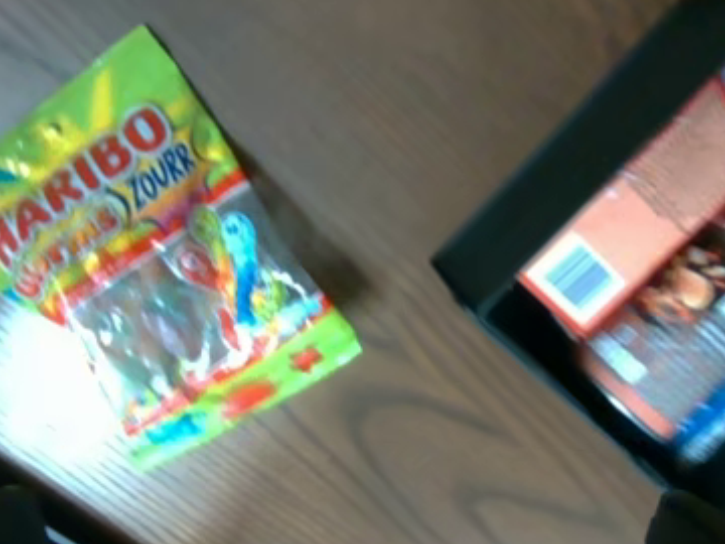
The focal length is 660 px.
Query: In this picture, how far from the camera is the spot at <262, 83>? No need to be exact. Reply in plain English.
Result: 0.32 m from the camera.
Query: Please verify whether the lens is less than 0.14 m from the spot at <423, 15>. (Y/N)
Result: N
Query: How far are the spot at <111, 230> and the spot at <17, 21> from each other? No need to be exact. Reply in plain English.
Result: Around 0.11 m.
Query: Between the spot at <262, 83> and the spot at <423, 15>, what's the distance? No need to be exact. Reply in plain English.
Result: I get 0.08 m.
